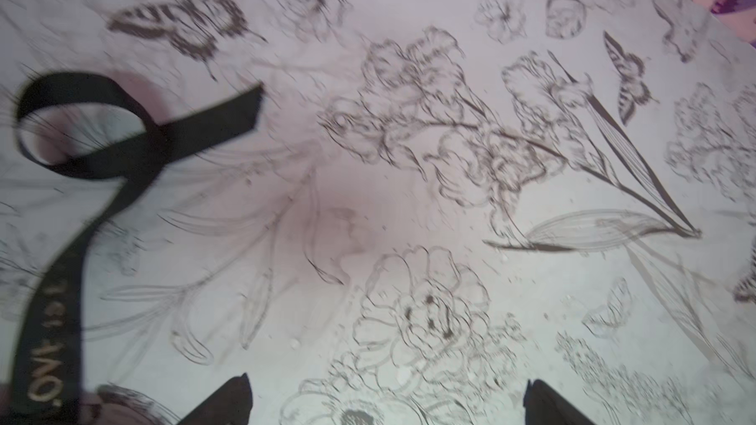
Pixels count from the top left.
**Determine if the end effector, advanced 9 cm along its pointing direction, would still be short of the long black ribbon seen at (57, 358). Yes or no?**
No

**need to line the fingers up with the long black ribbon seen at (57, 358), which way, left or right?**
Left

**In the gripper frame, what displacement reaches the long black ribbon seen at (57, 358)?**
Left: 17.1 cm, down: 3.3 cm, forward: 4.6 cm

